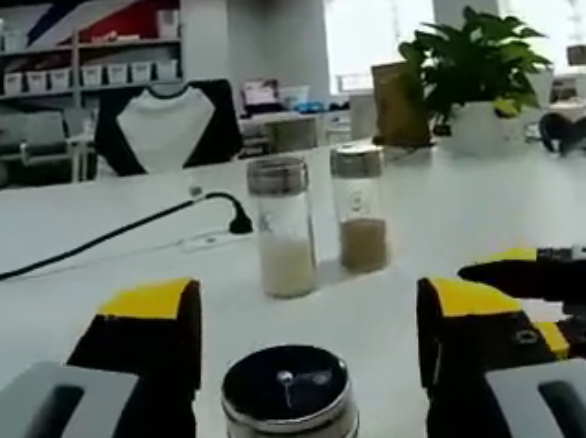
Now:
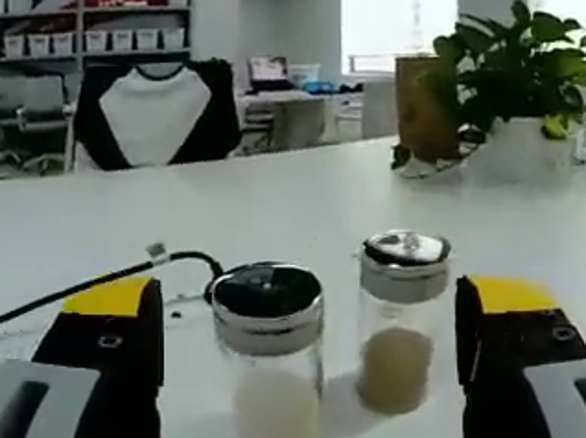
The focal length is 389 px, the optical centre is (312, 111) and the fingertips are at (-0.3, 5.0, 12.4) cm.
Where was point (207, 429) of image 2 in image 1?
[235, 292]
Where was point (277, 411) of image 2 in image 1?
[283, 257]
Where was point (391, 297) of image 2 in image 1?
[353, 175]
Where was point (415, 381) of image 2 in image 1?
[379, 247]
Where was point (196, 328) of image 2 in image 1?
[226, 246]
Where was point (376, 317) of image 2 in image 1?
[347, 208]
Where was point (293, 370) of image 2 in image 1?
[294, 234]
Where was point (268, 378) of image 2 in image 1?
[277, 240]
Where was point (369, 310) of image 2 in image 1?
[341, 200]
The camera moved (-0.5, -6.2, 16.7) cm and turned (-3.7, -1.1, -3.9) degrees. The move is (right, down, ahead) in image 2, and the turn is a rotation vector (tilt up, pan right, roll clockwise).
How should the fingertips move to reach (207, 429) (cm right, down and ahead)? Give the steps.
Same point in image 1: (235, 292)
Lens distortion: too large to triangulate
Depth by eye ≈ 18.1 cm
Right of the camera ≈ -6.8 cm
Down from the camera ≈ 20.6 cm
From the fingertips = (right, down, depth) − fingertips = (-6.8, 20.6, 18.1) − (-0.3, 5.0, 12.4) = (-6.5, 15.6, 5.7) cm
Between the fingers? no
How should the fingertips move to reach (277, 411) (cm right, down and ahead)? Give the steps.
Same point in image 1: (283, 257)
Lens distortion: too large to triangulate
Depth by eye ≈ 15.5 cm
Right of the camera ≈ -1.8 cm
Down from the camera ≈ 15.4 cm
From the fingertips = (right, down, depth) − fingertips = (-1.8, 15.4, 15.5) − (-0.3, 5.0, 12.4) = (-1.5, 10.4, 3.1) cm
Between the fingers? no
